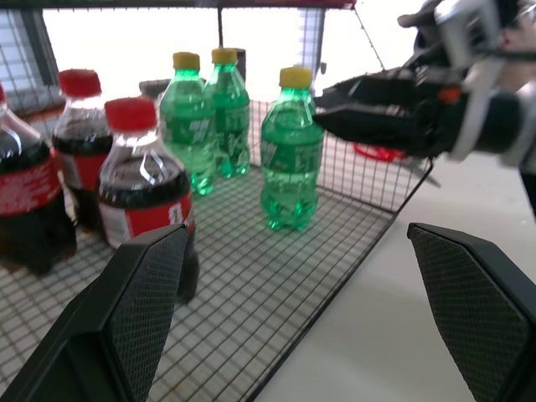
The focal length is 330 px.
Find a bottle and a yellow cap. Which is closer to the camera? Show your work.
Bottle: at (291, 137), depth ≈ 29.8 cm
Yellow cap: at (222, 54), depth ≈ 38.4 cm
Depths: 29.8 < 38.4
Closer: bottle
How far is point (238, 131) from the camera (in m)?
0.421
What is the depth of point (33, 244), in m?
0.263
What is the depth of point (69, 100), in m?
0.268
